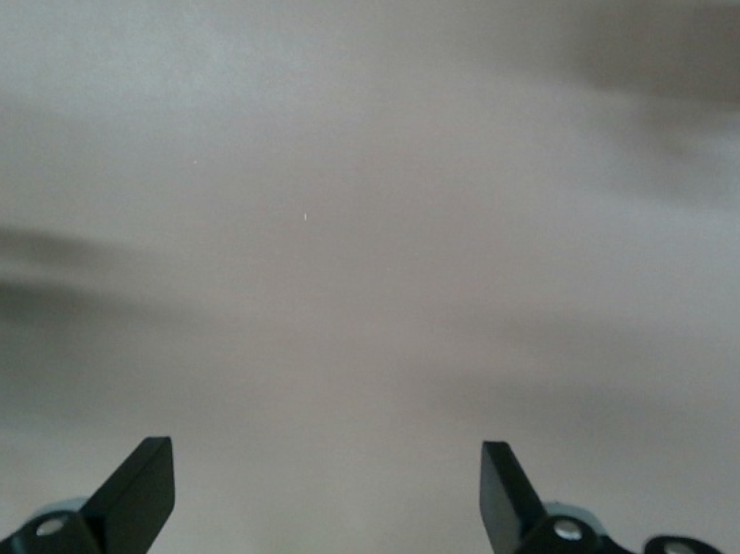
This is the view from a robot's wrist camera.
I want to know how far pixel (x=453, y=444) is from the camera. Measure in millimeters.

Pixel (x=453, y=444) is at a depth of 612mm.

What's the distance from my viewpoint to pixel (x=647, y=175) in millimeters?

The depth at pixel (x=647, y=175) is 538mm.

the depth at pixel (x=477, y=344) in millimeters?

In camera coordinates, pixel (x=477, y=344) has a depth of 584mm.

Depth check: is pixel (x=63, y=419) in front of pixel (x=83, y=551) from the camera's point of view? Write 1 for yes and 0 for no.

0

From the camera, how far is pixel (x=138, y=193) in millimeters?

From where the picture was taken, pixel (x=138, y=193) is about 562mm away.

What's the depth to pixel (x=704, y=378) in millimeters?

The z-distance from the camera to pixel (x=704, y=378) is 582mm.

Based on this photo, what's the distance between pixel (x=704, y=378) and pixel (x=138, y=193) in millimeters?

In the real scene, pixel (x=704, y=378) and pixel (x=138, y=193) are separated by 654mm, point to point.

